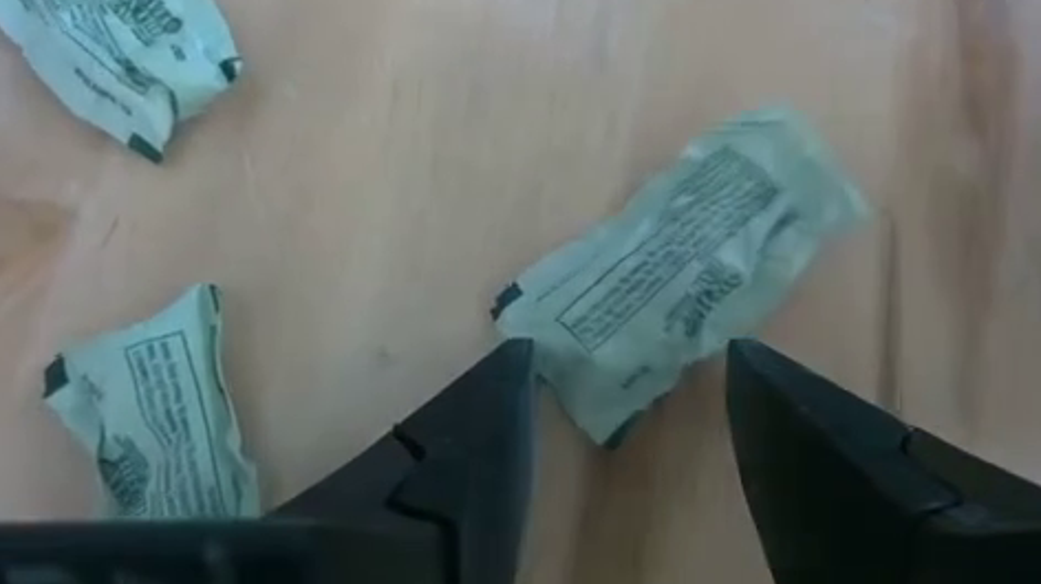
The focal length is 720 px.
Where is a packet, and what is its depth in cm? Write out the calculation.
Pixel: (682, 272)
Edge pixels: (631, 201), (739, 335)
Size in the image = sqrt((739 - 631)**2 + (335 - 201)**2) = 172 px
Real size ~ 2.7 cm
Distance = focal length * real size / size in the image = 720 * 2.7 / 172 = 11.3 cm
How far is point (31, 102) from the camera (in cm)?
11.8
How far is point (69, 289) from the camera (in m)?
0.109
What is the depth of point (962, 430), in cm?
11.1
